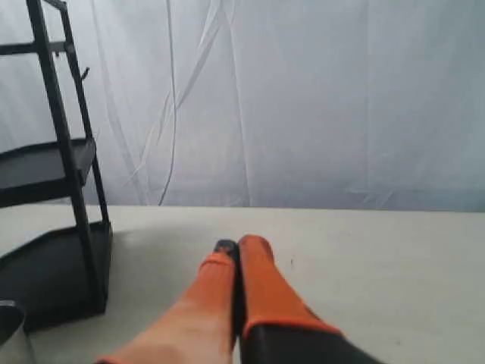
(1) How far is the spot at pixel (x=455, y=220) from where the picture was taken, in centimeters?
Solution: 61.5 cm
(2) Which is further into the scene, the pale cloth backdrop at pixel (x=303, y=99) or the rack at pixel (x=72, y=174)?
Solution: The pale cloth backdrop
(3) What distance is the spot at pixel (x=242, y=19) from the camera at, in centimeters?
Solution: 70.7 cm
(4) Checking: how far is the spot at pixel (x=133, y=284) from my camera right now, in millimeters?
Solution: 531 mm
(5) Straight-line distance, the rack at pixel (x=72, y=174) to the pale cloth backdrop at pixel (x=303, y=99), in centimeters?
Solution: 45.3 cm
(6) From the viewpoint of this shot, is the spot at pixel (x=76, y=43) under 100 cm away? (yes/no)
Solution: Yes
